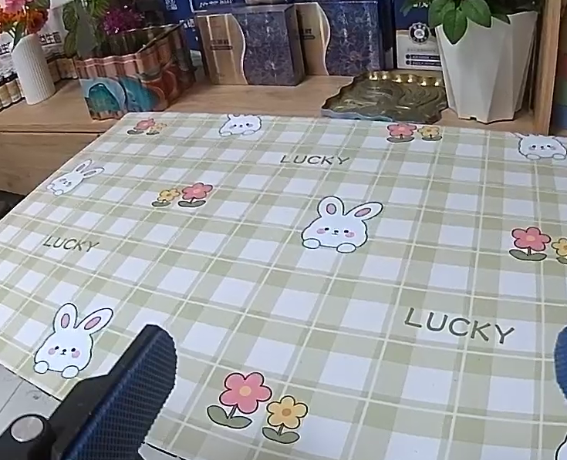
From where the picture was taken, the surface at 543,54 is about 58.9 cm away.
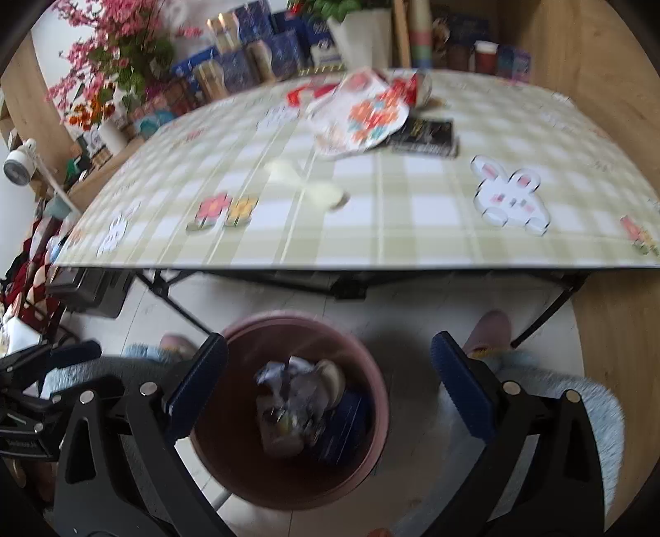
From where the picture was taken, the surface at 427,66 is about 48.4 cm away.
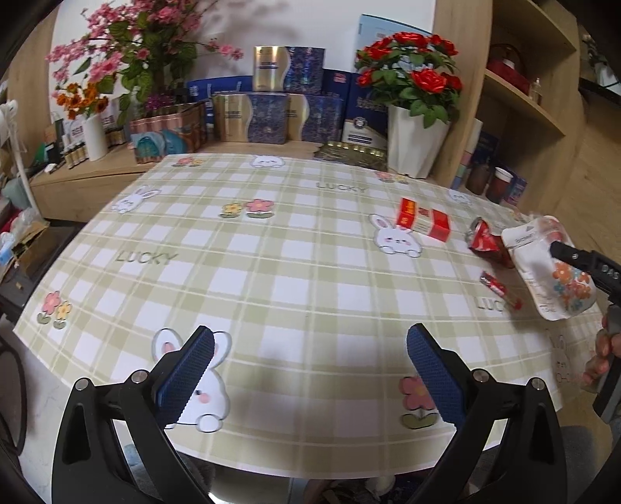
From where the picture was taken, the surface at 136,312 is about 19.5 cm away.
